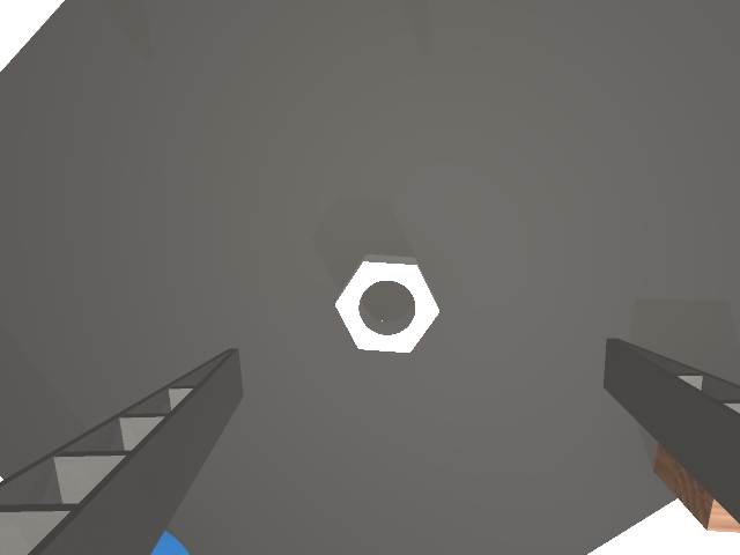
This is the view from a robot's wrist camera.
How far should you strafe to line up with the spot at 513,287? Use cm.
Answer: Right: 5.0 cm.
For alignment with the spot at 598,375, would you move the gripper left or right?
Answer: Right.
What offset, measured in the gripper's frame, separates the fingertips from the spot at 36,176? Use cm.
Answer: Left: 16.9 cm, up: 5.5 cm and forward: 8.7 cm.
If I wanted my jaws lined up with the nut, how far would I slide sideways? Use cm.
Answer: Left: 0.6 cm.
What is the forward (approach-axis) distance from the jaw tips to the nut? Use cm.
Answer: 7.0 cm.
